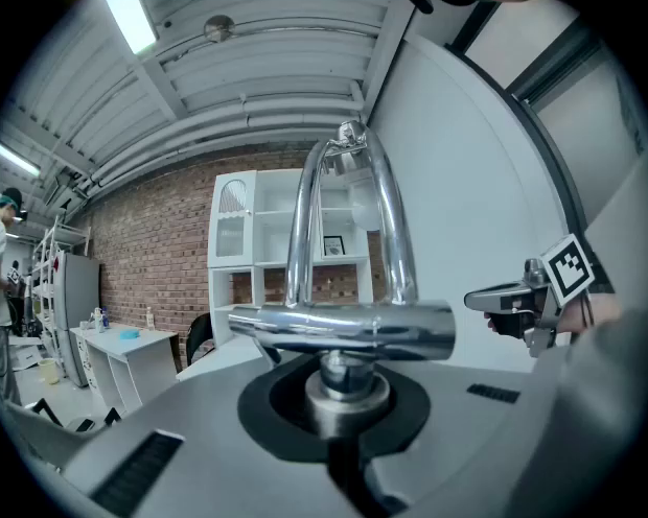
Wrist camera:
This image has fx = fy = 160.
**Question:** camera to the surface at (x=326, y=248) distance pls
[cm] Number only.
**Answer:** 112.3

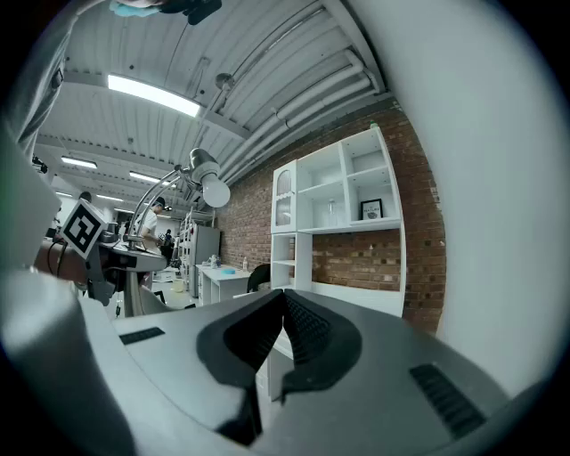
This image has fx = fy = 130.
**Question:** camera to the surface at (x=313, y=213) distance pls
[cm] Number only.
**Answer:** 121.0

